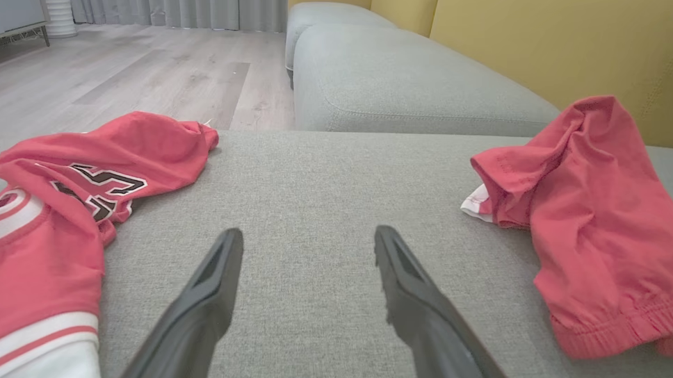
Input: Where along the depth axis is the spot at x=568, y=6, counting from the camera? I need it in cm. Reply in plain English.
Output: Measured from the camera, the spot at x=568, y=6 is 86.4 cm away.
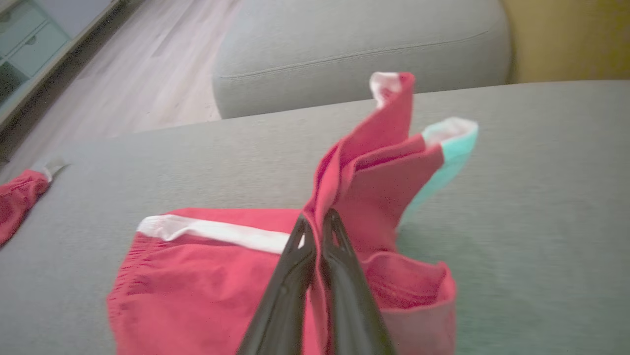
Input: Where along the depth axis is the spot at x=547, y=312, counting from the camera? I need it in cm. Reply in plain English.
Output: Measured from the camera, the spot at x=547, y=312 is 14.4 cm away.
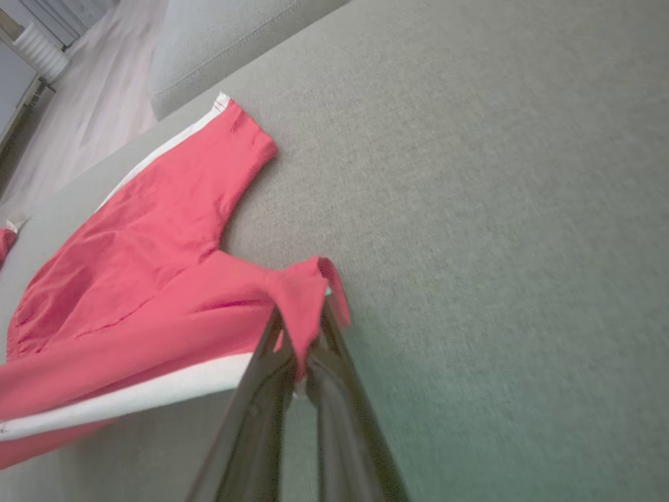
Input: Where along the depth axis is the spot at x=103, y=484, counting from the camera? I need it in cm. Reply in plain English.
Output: Measured from the camera, the spot at x=103, y=484 is 22.2 cm away.
